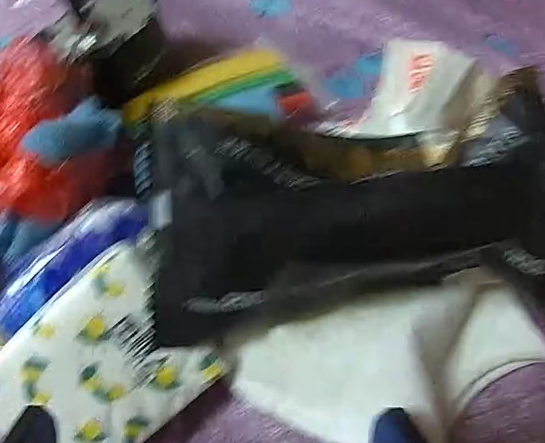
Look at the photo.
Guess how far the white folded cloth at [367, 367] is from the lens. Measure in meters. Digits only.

0.130

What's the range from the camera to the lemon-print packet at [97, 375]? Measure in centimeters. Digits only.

13.2

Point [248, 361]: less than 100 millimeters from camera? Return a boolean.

False

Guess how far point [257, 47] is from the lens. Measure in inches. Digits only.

10.1

